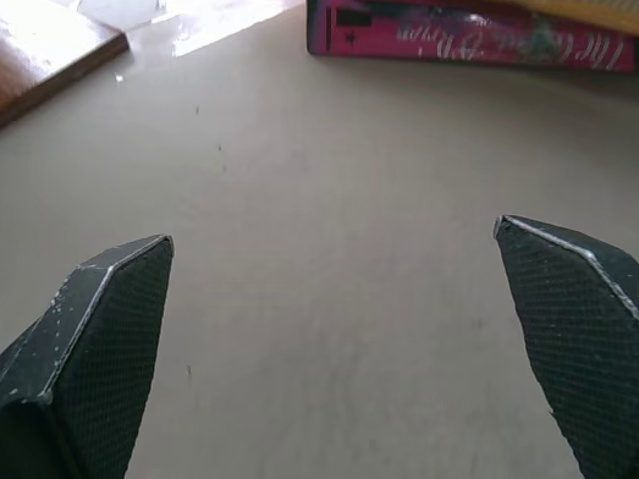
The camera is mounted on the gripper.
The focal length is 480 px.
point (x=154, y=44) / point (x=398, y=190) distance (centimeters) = 14.6
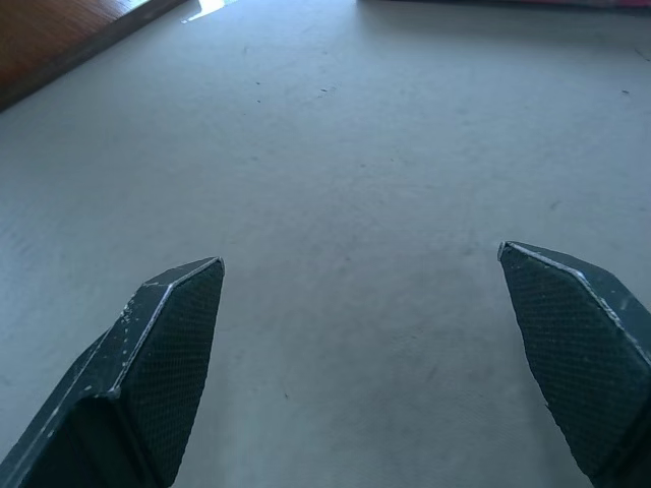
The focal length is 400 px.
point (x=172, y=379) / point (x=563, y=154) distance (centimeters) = 13.8
